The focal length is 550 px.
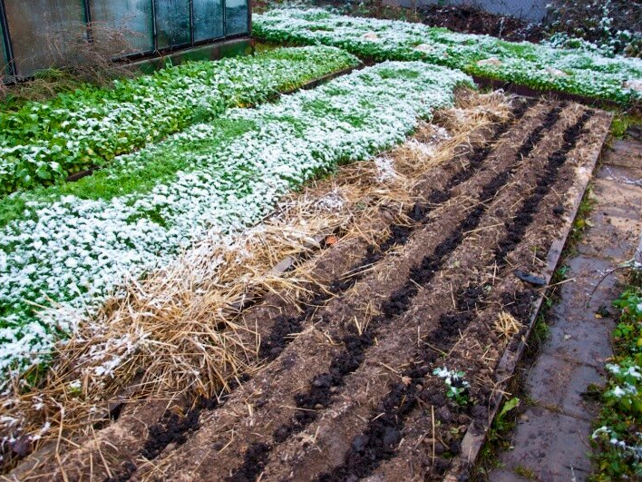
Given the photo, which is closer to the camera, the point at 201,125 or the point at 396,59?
the point at 201,125

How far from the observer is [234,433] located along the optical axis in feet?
9.57

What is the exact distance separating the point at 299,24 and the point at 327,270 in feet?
32.3

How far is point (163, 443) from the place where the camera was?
2929mm

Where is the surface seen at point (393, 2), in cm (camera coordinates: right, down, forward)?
(214, -709, 1642)

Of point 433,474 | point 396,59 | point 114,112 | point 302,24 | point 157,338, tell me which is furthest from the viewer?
point 302,24

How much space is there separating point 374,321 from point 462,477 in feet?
4.14

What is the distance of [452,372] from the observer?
11.2 ft

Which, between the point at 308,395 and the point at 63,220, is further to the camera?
the point at 63,220

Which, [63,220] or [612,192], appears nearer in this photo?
[63,220]

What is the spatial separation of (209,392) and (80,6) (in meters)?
5.72

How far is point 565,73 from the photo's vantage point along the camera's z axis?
31.5 ft

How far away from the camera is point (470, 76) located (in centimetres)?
921

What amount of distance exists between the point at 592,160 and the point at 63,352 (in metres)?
5.95

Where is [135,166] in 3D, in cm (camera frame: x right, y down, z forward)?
(-169, -68, 500)

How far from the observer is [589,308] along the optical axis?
4249mm

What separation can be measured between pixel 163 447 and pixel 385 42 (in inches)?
392

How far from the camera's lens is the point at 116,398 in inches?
124

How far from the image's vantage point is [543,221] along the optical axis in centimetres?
508

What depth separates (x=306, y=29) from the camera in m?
12.4

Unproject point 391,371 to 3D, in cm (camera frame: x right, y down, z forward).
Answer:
(43, 81, 341)

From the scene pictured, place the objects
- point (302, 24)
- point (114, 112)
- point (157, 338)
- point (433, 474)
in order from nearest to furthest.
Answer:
point (433, 474), point (157, 338), point (114, 112), point (302, 24)

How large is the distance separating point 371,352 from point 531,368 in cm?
109
